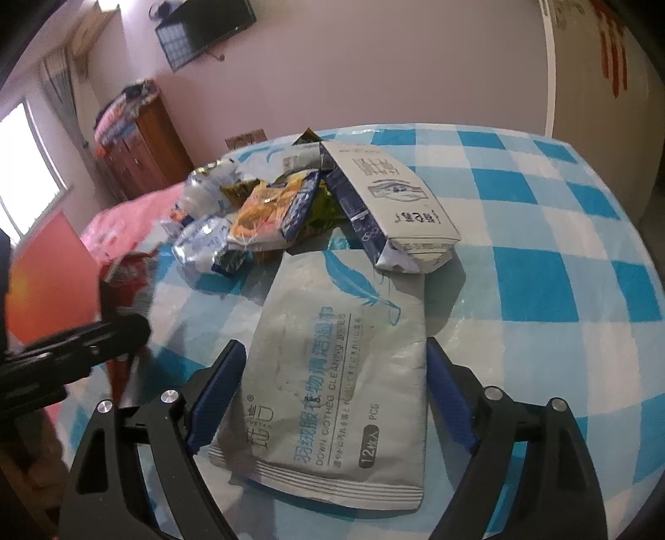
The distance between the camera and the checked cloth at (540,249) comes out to 141 millimetres.
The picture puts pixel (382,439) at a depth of 87 millimetres.
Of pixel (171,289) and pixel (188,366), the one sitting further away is pixel (171,289).
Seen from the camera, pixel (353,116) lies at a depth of 1191 millimetres.
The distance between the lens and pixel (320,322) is 119 millimetres.
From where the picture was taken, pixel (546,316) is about 113 millimetres away.
